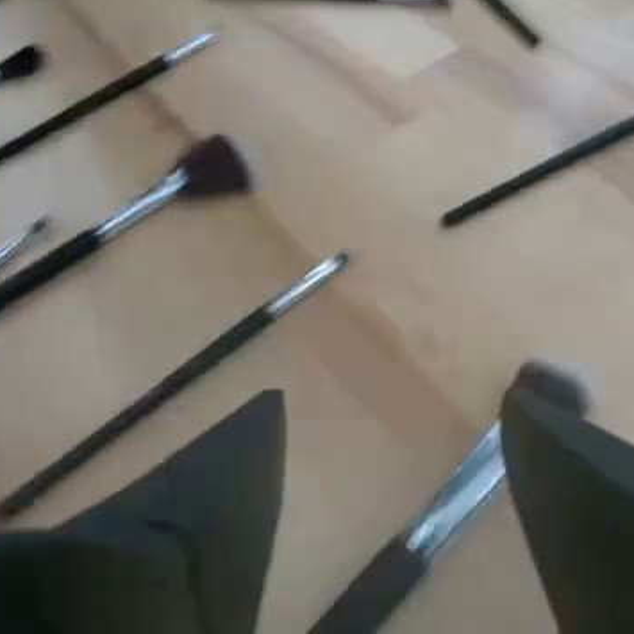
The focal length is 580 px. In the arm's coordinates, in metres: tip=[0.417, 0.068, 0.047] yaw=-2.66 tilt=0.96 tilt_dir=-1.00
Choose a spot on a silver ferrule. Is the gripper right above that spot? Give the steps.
Silver ferrule: pixel (302, 288)
Going straight down, the gripper lands at: (407, 510)
Offset right in the picture ≈ -0.033 m
Offset up in the picture ≈ 0.078 m
Picture right, in the arm's axes = (cos(yaw), sin(yaw)) = (cos(-2.66), sin(-2.66)) = (-0.886, -0.463)
Picture up, in the arm's axes = (-sin(yaw), cos(yaw)) = (0.463, -0.886)
Move = offset right * picture right + offset up * picture up = -0.033 * (-0.886, -0.463) + 0.078 * (0.463, -0.886) = (0.065, -0.054) m
New position = tip + move = (0.417, 0.068) + (0.065, -0.054) = (0.482, 0.014) m
Distance to move = sqrt(0.065^2 + (-0.054)^2) = 0.085 m
Lined up (within 0.02 m)? 0.085 >= 0.02, so no
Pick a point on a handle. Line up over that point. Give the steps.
Handle: pixel (20, 284)
Going straight down, the gripper lands at: (407, 510)
Offset right in the picture ≈ -0.141 m
Offset up in the picture ≈ 0.086 m
Picture right, in the arm's axes = (cos(yaw), sin(yaw)) = (cos(-2.66), sin(-2.66)) = (-0.886, -0.463)
Picture up, in the arm's axes = (-sin(yaw), cos(yaw)) = (0.463, -0.886)
Move = offset right * picture right + offset up * picture up = -0.141 * (-0.886, -0.463) + 0.086 * (0.463, -0.886) = (0.165, -0.011) m
New position = tip + move = (0.417, 0.068) + (0.165, -0.011) = (0.582, 0.057) m
Distance to move = sqrt(0.165^2 + (-0.011)^2) = 0.165 m
Already lined up (within 0.02 m)? 0.165 >= 0.02, so no
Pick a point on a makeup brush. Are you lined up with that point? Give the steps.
Makeup brush: pixel (20, 65)
Going straight down, the gripper lands at: (407, 510)
Offset right in the picture ≈ -0.190 m
Offset up in the picture ≈ 0.232 m
Picture right, in the arm's axes = (cos(yaw), sin(yaw)) = (cos(-2.66), sin(-2.66)) = (-0.886, -0.463)
Picture up, in the arm's axes = (-sin(yaw), cos(yaw)) = (0.463, -0.886)
Move = offset right * picture right + offset up * picture up = -0.190 * (-0.886, -0.463) + 0.232 * (0.463, -0.886) = (0.276, -0.118) m
New position = tip + move = (0.417, 0.068) + (0.276, -0.118) = (0.693, -0.050) m
Distance to move = sqrt(0.276^2 + (-0.118)^2) = 0.300 m
Lined up (within 0.02 m)? 0.300 >= 0.02, so no
